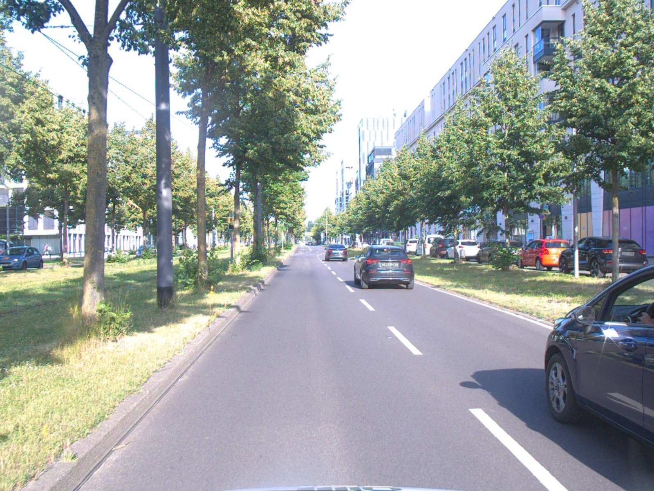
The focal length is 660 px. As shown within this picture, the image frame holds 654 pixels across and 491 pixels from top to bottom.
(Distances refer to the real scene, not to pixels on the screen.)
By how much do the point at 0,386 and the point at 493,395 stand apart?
4932mm

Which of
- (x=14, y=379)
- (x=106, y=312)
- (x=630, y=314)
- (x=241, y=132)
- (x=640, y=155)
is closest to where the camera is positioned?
(x=630, y=314)

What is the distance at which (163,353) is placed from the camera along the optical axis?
7992mm

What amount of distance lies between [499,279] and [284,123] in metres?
10.2

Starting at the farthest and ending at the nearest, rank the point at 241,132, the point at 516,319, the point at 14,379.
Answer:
the point at 241,132 > the point at 516,319 > the point at 14,379

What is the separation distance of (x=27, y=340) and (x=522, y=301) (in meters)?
10.8

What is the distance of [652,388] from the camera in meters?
4.35

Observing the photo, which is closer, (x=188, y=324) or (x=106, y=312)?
(x=106, y=312)

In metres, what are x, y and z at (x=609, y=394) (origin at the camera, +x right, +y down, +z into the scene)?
(2.09, 1.05, 4.93)

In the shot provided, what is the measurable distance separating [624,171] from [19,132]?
23.8 metres

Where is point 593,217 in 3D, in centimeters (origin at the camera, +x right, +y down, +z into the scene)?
(2022, -206, 5053)

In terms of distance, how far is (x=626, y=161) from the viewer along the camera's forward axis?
18888 millimetres

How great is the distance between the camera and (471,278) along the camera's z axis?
25.5 metres

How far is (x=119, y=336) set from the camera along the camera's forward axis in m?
8.83

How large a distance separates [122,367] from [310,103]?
2297 cm

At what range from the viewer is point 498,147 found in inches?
1130

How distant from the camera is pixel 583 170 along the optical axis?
20278 millimetres

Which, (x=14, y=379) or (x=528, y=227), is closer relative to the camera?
(x=14, y=379)

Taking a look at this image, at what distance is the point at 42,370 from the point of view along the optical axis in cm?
735

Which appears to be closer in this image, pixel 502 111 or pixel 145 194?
pixel 502 111

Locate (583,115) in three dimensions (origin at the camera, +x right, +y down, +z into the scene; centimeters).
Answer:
(709, -342, 1838)

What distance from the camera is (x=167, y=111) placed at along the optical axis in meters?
13.5

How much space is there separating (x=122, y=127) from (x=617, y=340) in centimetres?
4729
